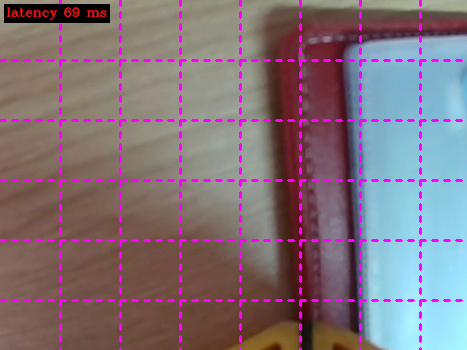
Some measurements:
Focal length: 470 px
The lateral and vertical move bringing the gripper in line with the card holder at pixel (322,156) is 2 mm to the right and 39 mm up.
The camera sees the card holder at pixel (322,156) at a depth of 85 mm.
